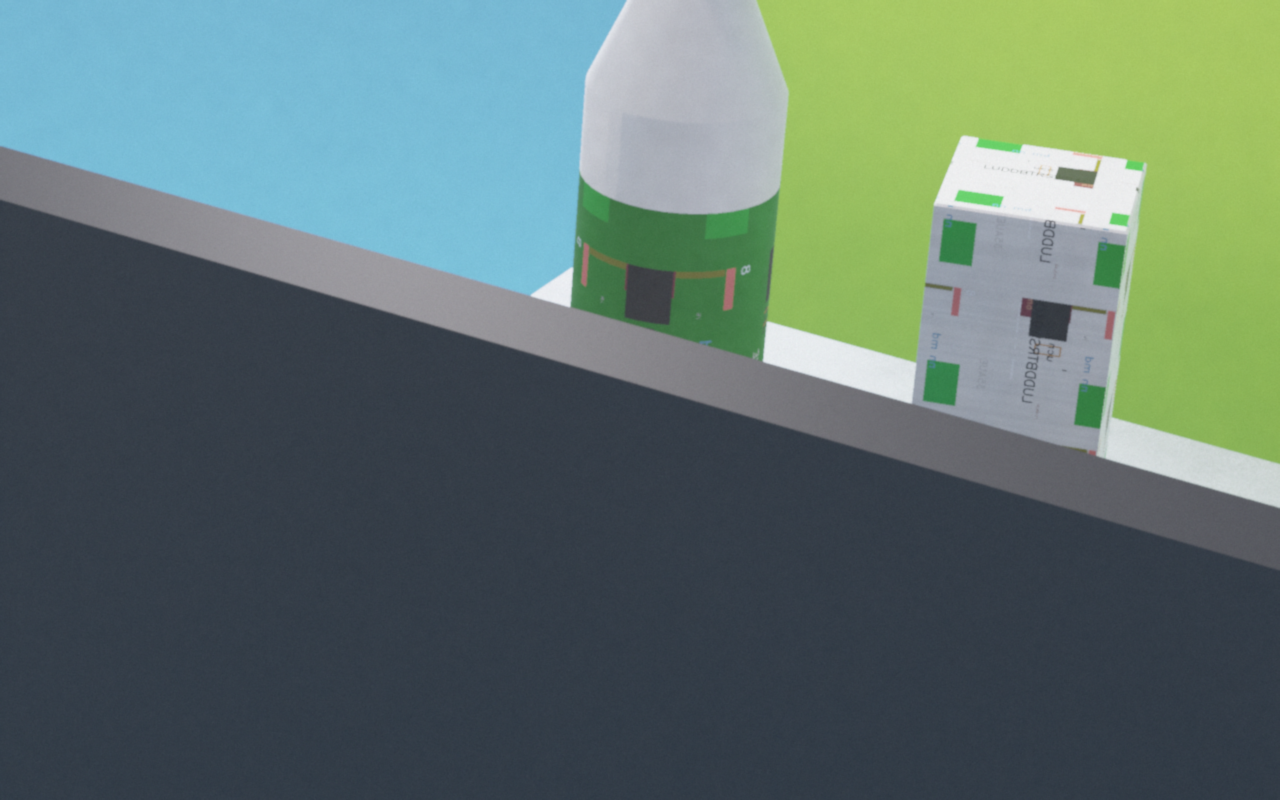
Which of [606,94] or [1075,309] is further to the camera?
[606,94]

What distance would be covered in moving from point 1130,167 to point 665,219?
179mm

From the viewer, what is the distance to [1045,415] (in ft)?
4.190

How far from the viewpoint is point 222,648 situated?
65.9cm

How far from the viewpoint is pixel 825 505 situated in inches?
23.17

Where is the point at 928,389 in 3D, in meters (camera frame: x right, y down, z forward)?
(0.099, -0.004, 1.283)

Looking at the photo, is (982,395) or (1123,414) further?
(1123,414)

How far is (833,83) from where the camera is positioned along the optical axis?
5.776ft

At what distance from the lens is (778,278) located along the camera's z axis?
1.814 metres

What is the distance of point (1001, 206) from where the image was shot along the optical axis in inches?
49.45

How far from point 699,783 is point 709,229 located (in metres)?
0.767

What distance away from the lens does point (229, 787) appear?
0.671 m

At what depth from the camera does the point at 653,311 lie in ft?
4.559

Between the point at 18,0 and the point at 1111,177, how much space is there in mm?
2580

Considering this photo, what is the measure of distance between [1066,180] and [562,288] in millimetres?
433

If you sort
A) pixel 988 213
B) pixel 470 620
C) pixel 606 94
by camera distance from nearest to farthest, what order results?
pixel 470 620, pixel 988 213, pixel 606 94

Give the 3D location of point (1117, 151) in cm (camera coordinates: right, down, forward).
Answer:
(21.9, -11.4, 170.4)

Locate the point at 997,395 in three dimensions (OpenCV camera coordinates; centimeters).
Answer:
(12.3, -0.2, 127.8)

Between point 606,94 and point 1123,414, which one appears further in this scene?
point 1123,414

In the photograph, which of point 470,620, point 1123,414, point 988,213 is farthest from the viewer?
point 1123,414

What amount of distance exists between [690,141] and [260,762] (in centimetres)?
71.8

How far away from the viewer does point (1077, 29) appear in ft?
5.549

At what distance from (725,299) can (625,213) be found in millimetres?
51
